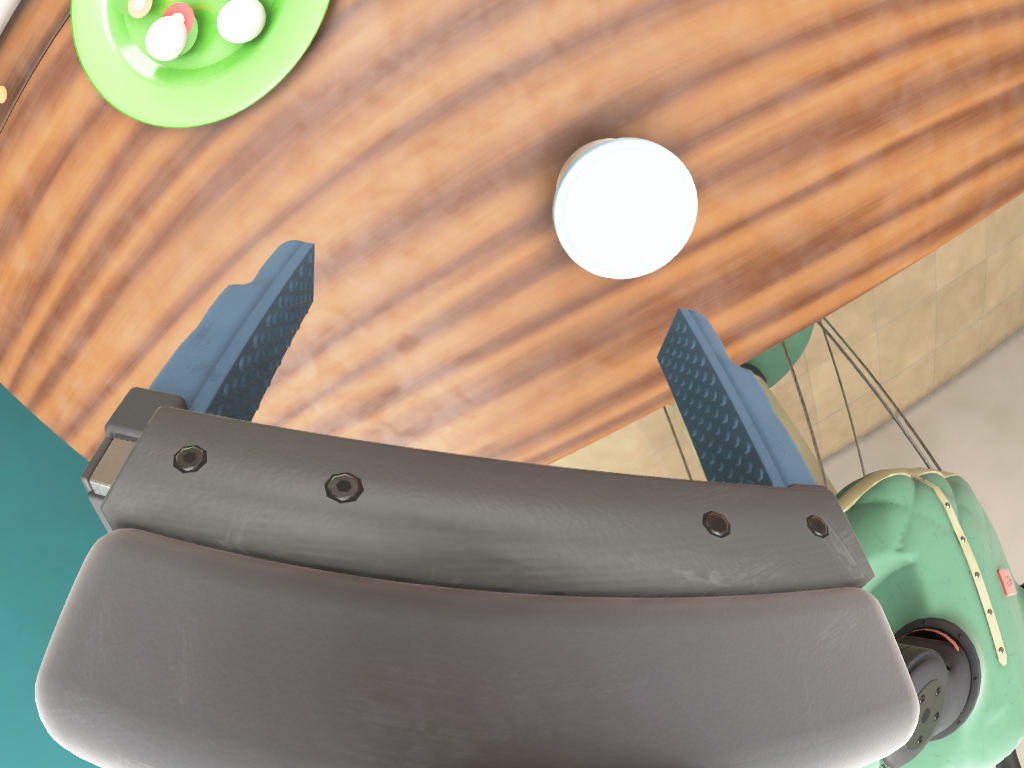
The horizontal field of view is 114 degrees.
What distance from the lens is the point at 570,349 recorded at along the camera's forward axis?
1.543 ft

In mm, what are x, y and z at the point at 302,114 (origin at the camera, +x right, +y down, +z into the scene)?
(-152, -196, 316)

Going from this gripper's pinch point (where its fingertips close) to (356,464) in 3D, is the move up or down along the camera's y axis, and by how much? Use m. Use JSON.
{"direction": "down", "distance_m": 0.035}

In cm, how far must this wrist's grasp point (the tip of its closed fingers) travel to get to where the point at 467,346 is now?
31.0

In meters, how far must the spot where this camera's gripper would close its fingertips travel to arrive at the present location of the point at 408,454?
0.09

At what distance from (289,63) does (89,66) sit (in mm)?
174

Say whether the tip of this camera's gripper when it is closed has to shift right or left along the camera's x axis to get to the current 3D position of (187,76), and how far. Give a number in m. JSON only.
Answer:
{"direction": "left", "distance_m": 0.231}

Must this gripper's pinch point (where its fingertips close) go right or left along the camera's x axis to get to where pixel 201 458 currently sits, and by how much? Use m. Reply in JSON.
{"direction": "left", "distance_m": 0.035}

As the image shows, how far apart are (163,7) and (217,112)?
0.334 feet

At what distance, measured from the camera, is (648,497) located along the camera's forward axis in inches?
2.70

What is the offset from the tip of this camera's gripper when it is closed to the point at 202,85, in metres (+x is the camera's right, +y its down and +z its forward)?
(-0.216, -0.188, 0.125)

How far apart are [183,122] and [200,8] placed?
8.7cm

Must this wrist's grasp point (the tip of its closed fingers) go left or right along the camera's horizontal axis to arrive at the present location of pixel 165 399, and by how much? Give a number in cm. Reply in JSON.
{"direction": "left", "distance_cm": 5.4}

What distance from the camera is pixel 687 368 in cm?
14.2

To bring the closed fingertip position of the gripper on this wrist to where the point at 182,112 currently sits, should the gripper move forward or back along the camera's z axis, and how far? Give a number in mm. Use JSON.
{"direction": "forward", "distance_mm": 132}

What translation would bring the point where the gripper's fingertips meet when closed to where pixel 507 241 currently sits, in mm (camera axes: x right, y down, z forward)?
(1, -89, 248)

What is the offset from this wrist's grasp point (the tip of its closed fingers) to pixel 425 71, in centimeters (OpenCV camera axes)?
(-5.6, -19.3, 15.8)

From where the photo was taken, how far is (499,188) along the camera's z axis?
370 mm

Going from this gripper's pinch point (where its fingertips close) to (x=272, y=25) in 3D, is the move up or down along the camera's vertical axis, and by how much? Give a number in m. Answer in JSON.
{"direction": "up", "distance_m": 0.217}

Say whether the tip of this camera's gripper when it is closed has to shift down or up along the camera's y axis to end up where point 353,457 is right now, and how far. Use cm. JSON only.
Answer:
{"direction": "down", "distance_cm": 3.4}
